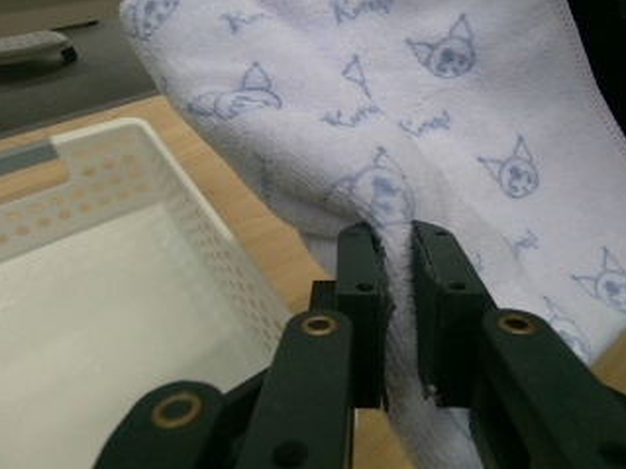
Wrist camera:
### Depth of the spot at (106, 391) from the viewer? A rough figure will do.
Approximately 28 cm.

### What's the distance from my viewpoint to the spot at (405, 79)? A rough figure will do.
I'd estimate 17 cm.

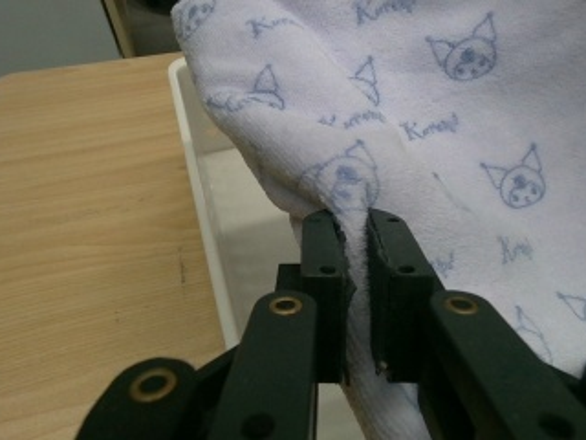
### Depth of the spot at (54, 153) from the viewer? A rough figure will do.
Approximately 35 cm.

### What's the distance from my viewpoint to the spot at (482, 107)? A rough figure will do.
I'd estimate 17 cm.

